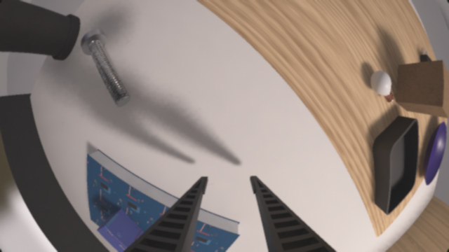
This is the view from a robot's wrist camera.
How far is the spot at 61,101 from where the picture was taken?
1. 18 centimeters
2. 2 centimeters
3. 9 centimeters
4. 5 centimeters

1. 18 centimeters

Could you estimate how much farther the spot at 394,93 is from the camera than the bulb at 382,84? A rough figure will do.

2 centimeters

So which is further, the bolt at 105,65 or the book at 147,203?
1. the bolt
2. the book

2. the book

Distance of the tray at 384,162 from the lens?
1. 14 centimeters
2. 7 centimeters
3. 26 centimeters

1. 14 centimeters

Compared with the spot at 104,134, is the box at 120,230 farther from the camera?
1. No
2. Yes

1. No

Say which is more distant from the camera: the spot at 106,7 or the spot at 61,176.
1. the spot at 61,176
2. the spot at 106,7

1. the spot at 61,176

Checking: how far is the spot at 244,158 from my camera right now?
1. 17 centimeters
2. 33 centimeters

1. 17 centimeters

